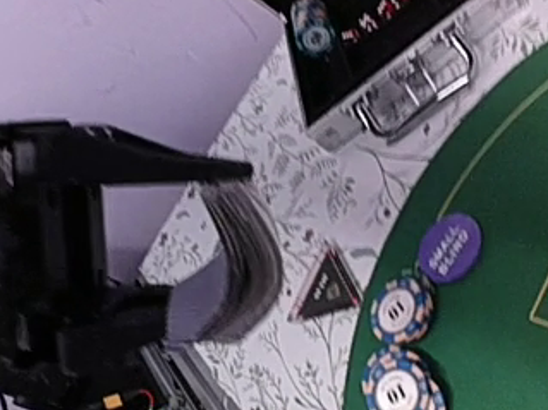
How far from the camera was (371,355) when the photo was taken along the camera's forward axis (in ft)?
1.192

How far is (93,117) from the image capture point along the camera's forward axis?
0.679 metres

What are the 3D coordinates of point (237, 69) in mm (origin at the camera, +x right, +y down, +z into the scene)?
(-47, -176, 746)

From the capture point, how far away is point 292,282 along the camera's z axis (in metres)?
0.464

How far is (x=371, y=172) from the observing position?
0.453m

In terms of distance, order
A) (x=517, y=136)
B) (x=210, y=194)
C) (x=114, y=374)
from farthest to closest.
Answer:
(x=114, y=374) → (x=517, y=136) → (x=210, y=194)

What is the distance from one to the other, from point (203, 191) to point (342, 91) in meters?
0.303

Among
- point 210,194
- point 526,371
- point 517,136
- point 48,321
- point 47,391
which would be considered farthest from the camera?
point 47,391

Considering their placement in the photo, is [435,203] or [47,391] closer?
[435,203]

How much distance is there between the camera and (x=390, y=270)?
38.7 centimetres

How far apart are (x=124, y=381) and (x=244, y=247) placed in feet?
1.309

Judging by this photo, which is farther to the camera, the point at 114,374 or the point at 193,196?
the point at 193,196

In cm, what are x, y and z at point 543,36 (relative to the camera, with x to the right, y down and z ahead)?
(19.2, -12.3, 37.9)

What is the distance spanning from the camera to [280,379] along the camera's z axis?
42.1cm

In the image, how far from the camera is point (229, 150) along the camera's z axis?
2.134 feet

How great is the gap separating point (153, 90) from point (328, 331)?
16.53 inches

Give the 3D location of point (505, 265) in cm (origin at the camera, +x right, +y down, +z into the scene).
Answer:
(13.5, 3.4, 32.1)

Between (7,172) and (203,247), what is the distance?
398 millimetres

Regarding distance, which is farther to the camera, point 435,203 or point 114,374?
point 114,374

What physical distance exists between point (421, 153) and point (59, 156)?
0.289 m

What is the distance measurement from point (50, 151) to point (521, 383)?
0.822 ft

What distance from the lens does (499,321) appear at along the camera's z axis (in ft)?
1.009

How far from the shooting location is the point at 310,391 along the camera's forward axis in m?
0.394
